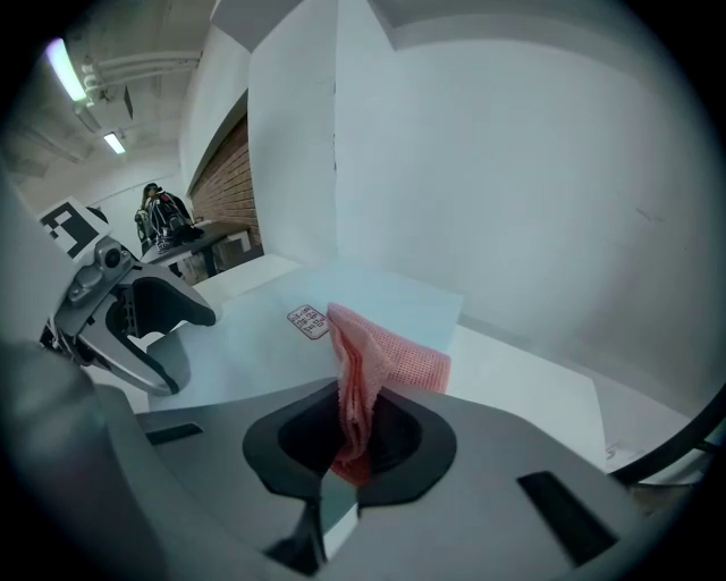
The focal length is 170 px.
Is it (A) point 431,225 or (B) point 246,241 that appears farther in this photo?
(B) point 246,241

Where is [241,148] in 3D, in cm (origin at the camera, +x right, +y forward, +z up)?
(-74.7, 74.0, 88.1)

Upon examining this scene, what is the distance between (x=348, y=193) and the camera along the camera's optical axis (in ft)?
0.970

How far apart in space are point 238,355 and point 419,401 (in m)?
0.148

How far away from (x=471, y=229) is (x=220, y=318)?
0.460m

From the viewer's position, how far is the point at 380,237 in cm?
43.8

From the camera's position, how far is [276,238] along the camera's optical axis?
1.570 ft

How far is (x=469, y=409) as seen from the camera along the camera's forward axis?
2.42 inches

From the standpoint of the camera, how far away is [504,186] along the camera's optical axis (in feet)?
0.808

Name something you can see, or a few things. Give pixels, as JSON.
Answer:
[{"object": "pink cloth", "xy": [383, 354]}]

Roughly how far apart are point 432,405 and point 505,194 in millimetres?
392

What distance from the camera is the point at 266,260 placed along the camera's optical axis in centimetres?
45.6

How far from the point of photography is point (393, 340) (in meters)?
0.125

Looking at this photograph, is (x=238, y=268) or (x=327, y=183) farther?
(x=238, y=268)

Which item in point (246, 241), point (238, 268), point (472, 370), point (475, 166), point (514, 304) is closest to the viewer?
point (472, 370)

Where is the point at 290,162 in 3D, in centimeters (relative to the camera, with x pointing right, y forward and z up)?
(-15.4, 30.5, 27.7)

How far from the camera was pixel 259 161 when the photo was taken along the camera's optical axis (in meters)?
0.381

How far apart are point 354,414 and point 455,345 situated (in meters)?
0.170
